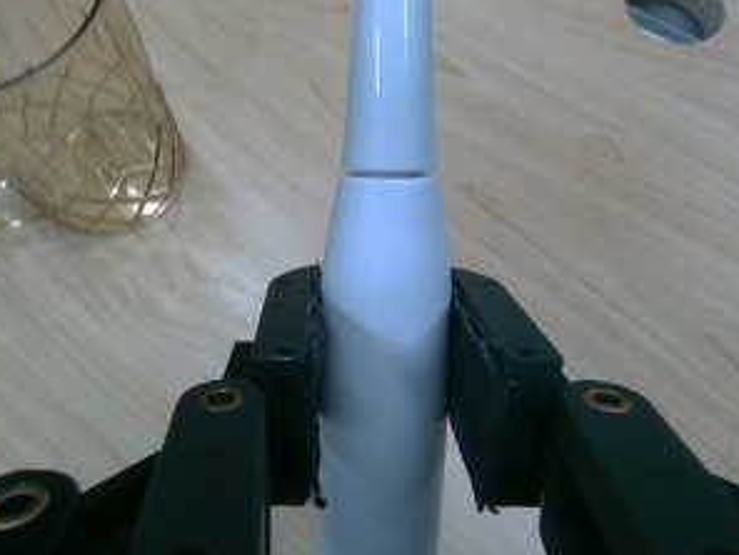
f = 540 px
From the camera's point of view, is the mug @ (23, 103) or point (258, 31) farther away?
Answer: point (258, 31)
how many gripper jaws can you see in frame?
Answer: There are two gripper jaws in view.
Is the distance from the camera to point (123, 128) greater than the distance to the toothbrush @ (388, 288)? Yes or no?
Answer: yes
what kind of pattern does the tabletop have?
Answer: Light wood grain
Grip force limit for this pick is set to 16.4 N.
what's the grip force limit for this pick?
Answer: 16.4 N
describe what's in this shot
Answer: A black two-jaw gripper holds a smooth white tapered object, like an electric toothbrush, above a wooden surface with an amber glass at the upper left.
